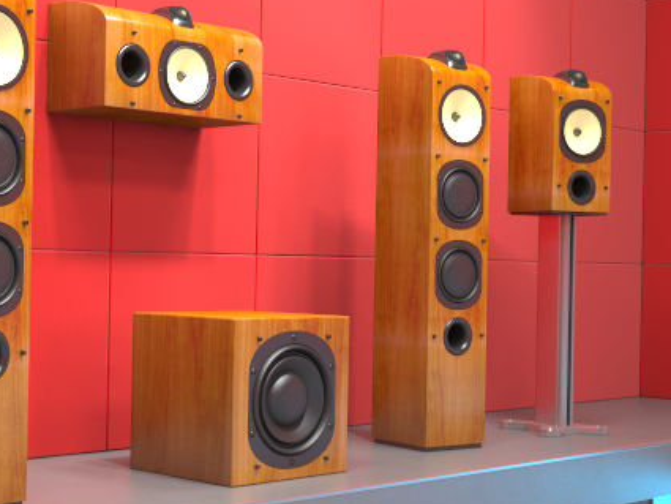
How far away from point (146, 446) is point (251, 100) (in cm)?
92

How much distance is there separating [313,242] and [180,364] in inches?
39.6

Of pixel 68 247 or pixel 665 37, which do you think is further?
pixel 665 37

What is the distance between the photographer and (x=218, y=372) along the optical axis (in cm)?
301

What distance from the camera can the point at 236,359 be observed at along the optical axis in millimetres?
2980

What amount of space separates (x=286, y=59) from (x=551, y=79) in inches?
30.3

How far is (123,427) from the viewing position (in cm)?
353

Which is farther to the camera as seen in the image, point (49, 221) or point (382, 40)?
point (382, 40)

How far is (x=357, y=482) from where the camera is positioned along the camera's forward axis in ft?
10.1

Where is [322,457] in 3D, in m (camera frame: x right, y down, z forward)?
(-0.03, 0.47, 3.17)

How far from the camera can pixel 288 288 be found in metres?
3.95

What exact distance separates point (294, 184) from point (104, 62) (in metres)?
0.90

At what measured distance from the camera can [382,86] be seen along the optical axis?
3.77m

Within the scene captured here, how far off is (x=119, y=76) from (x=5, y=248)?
72 centimetres

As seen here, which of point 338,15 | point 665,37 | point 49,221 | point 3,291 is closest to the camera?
point 3,291

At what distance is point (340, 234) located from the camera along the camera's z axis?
410 cm

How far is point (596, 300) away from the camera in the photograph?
5082mm

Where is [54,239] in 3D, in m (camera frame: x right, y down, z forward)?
(-0.68, -0.03, 3.38)

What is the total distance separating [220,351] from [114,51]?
75cm

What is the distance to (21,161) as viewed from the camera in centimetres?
267

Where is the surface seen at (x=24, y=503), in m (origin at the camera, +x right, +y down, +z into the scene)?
(-0.61, 0.49, 2.74)

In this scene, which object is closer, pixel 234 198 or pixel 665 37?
pixel 234 198

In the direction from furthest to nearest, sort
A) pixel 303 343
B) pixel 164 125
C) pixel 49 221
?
pixel 164 125, pixel 49 221, pixel 303 343
